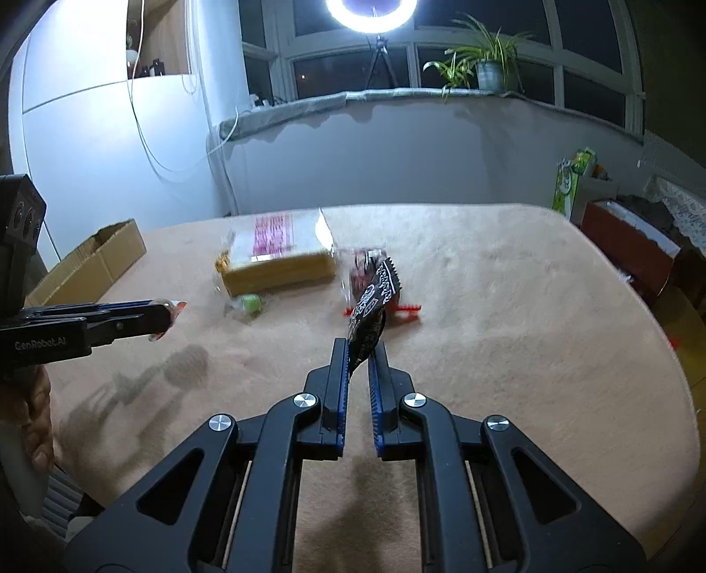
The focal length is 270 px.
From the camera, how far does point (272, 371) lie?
0.542 feet

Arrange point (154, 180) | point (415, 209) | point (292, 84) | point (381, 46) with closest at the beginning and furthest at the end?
point (415, 209)
point (154, 180)
point (381, 46)
point (292, 84)

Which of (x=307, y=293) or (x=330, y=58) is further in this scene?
(x=330, y=58)

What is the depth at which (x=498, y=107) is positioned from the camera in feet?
1.852

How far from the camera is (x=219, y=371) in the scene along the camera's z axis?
0.166 metres

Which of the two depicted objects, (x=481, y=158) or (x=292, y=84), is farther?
(x=292, y=84)

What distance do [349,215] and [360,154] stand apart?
0.447 metres

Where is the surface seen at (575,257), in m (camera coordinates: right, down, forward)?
(0.235, -0.023, 0.216)

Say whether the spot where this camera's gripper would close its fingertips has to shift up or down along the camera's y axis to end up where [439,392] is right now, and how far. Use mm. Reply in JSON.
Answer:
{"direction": "down", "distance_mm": 27}

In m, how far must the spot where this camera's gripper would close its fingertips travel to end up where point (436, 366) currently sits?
0.058

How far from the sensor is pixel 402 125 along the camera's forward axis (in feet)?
2.135

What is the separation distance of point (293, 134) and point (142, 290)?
2.040 feet

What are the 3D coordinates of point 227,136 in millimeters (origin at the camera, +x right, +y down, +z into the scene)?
(-396, -449, 706)

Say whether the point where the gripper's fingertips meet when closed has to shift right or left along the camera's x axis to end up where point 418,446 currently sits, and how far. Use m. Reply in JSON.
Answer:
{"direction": "right", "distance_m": 0.017}

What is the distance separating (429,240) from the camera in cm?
28.3

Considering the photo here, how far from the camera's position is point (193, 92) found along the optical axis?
0.584 meters

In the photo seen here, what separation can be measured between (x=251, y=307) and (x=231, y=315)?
0.079 feet

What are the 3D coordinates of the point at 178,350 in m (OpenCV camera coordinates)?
(-0.143, 0.058, 0.184)

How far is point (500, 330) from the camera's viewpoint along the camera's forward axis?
168 mm

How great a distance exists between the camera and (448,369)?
15.0 cm

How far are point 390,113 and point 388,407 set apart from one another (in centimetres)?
74.9

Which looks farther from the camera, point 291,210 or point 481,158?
point 291,210

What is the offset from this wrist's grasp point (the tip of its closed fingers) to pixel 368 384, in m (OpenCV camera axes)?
(0.008, 0.025, 0.022)

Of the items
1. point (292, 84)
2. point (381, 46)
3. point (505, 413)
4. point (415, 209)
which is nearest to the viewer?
point (505, 413)

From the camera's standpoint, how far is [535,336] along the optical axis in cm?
15.5

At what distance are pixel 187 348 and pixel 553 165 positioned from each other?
959mm

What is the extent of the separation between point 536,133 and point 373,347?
0.840 meters
